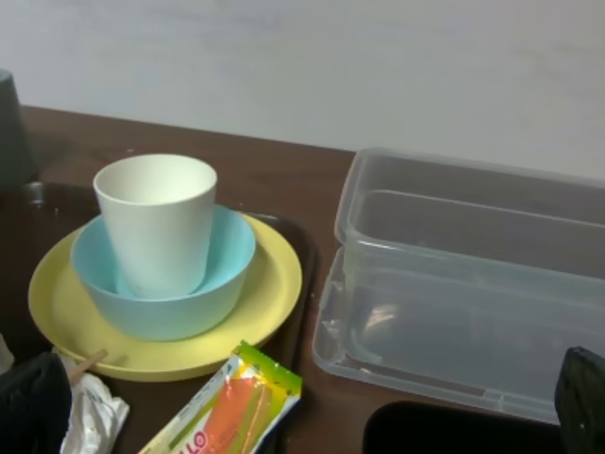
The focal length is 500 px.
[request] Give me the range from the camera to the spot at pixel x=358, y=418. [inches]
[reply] 11.2 in
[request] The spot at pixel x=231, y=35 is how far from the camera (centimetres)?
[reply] 56.3 cm
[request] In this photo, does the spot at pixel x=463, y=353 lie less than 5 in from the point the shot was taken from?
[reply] No
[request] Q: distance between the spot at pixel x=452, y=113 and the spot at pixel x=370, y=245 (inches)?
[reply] 14.2 in
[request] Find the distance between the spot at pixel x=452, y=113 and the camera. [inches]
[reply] 22.1 in
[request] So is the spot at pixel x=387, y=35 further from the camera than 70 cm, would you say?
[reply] No
